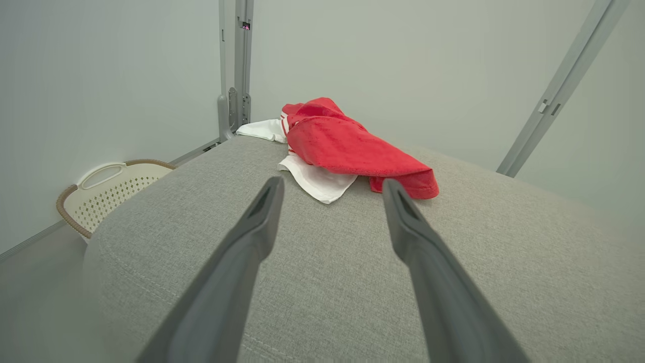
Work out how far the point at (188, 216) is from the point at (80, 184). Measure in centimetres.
approx. 44.9cm
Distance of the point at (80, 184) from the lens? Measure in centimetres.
approx. 50.9cm
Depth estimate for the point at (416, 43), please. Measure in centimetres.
approx. 69.2cm
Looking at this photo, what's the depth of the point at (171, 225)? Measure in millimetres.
approx. 255mm
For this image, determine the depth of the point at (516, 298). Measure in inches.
approx. 9.3in
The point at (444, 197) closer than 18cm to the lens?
no
